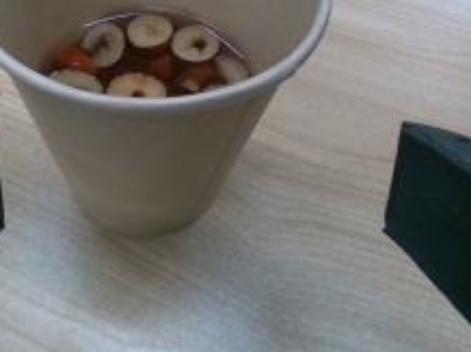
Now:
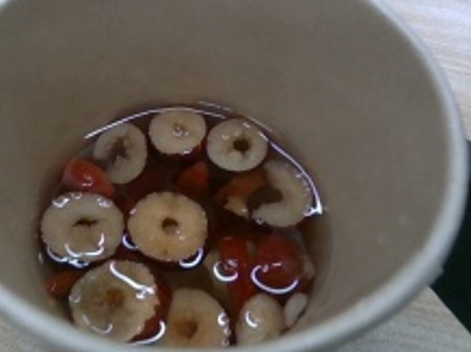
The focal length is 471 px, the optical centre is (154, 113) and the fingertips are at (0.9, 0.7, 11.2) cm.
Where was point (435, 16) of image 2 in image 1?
out of view
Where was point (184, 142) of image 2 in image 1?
[154, 39]
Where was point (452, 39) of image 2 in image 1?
out of view
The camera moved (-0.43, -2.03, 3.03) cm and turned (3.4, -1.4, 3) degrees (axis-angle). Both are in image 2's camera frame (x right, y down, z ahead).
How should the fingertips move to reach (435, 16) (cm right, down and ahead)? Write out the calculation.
In image 1: out of view, so can't triangulate
Estimated depth ≈ 19.6 cm
Right of the camera = (x − centre x) × depth / focal length = (435 − 154) × 19.6 / 471 = 11.7 cm
Down from the camera = (y − centre y) × depth / focal length = (16 − 113) × 19.6 / 471 = -4.0 cm
Offset = (right, down, depth) − fingertips = (11.7, -4.0, 19.6) − (0.9, 0.7, 11.2) = (10.8, -4.7, 8.4) cm
Between the fingers? no
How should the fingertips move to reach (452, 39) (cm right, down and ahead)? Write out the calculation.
In image 1: out of view, so can't triangulate
Estimated depth ≈ 18.7 cm
Right of the camera = (x − centre x) × depth / focal length = (452 − 154) × 18.7 / 471 = 11.8 cm
Down from the camera = (y − centre y) × depth / focal length = (39 − 113) × 18.7 / 471 = -2.9 cm
Offset = (right, down, depth) − fingertips = (11.8, -2.9, 18.7) − (0.9, 0.7, 11.2) = (10.9, -3.6, 7.5) cm
Between the fingers? no
